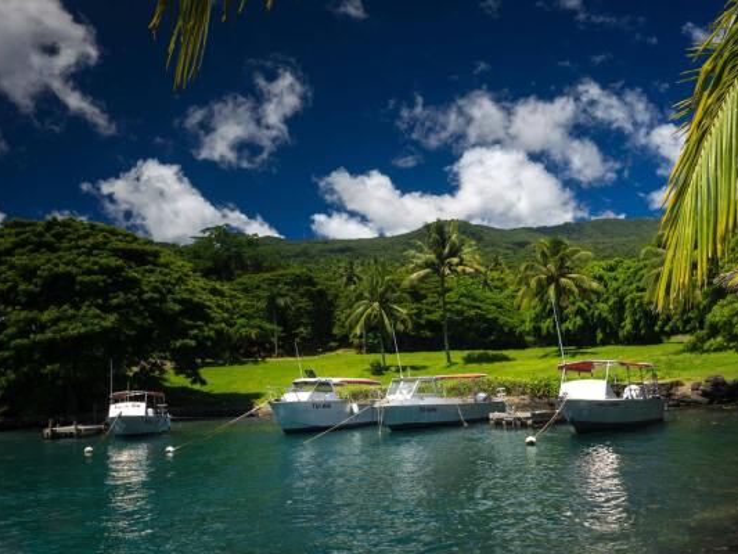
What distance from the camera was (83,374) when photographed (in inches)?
1878

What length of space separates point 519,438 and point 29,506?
23467 mm

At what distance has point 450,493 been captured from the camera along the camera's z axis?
20966 millimetres

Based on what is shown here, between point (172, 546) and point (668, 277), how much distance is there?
16.0 metres

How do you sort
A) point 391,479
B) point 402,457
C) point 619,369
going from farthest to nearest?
point 619,369
point 402,457
point 391,479

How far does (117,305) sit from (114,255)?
19.8ft

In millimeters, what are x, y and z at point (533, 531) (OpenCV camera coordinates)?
(4155, 6405, 16011)

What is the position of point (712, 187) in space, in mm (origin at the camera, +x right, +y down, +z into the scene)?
(1789, -465, 3306)

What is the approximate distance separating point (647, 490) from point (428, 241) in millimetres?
53759

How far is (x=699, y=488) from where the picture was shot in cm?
1941

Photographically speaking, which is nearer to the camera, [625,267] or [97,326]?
[97,326]

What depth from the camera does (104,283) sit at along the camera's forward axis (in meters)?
50.1

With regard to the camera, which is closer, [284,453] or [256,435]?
[284,453]

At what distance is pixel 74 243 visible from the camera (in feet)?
172

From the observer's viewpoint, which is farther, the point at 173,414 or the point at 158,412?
the point at 173,414

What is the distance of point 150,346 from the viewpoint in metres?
53.0

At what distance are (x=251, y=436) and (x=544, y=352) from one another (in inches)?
1750

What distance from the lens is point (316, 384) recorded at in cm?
4394

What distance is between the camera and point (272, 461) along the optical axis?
29.8m

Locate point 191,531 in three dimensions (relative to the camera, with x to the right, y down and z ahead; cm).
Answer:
(-495, 709, 1774)

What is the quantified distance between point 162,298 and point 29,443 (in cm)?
1623

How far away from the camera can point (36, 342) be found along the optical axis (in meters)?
45.6

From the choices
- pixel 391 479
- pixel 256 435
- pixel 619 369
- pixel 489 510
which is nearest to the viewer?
pixel 489 510
